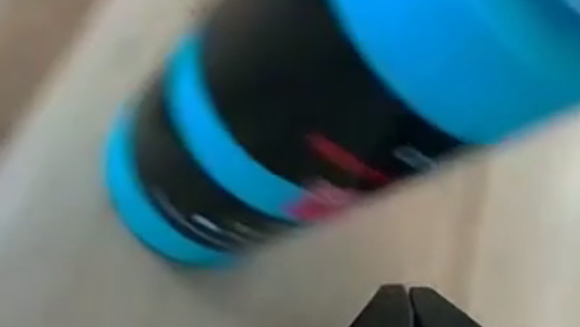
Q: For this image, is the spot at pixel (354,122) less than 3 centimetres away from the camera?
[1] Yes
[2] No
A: [2] No
